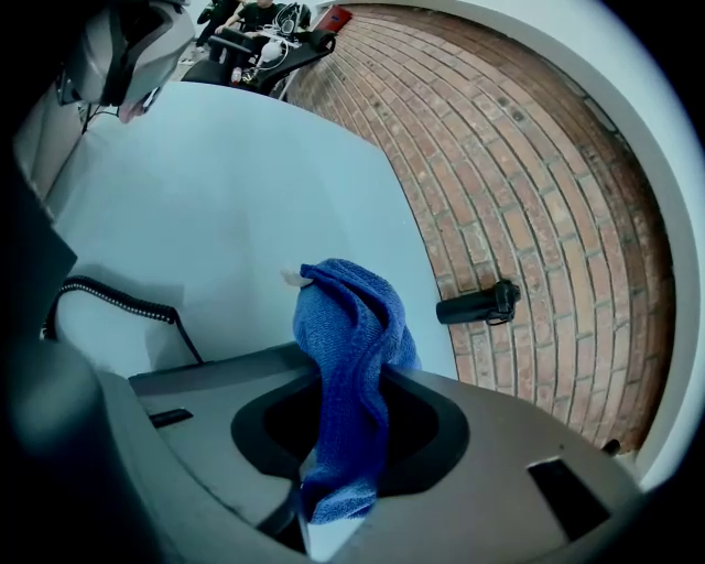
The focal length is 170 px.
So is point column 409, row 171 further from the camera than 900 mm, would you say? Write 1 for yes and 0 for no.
0
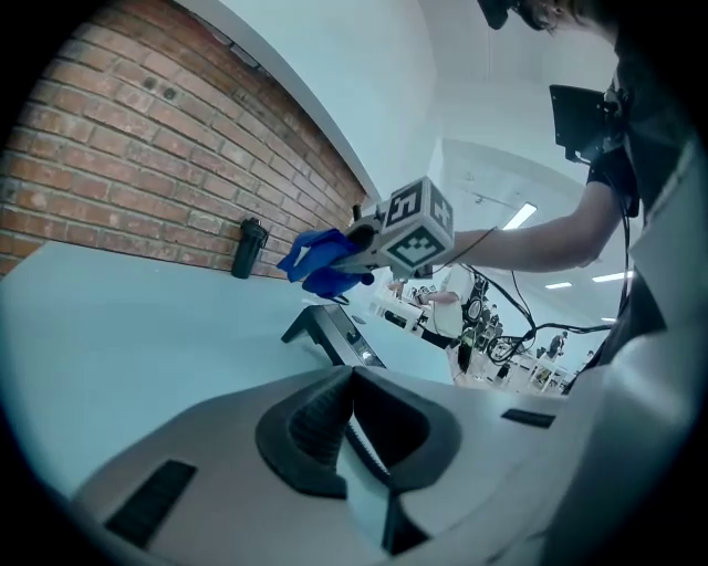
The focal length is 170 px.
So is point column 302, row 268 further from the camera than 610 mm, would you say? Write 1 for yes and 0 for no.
0
